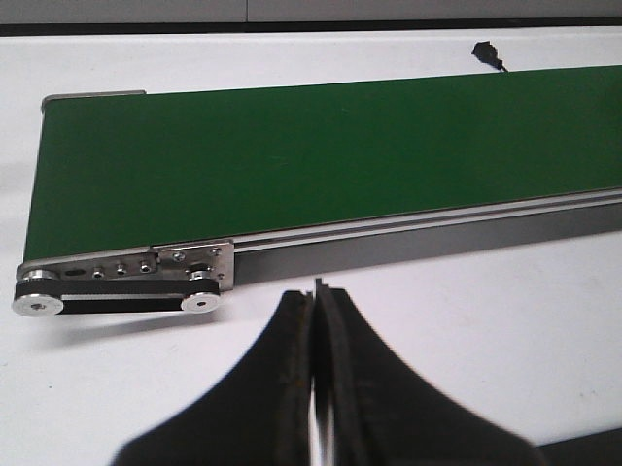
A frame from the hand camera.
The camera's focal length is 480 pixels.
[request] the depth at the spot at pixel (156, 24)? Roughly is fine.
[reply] 22 in
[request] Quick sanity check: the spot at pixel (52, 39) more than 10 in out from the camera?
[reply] Yes
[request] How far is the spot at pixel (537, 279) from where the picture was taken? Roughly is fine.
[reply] 16 in
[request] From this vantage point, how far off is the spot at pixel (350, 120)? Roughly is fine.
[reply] 16 in
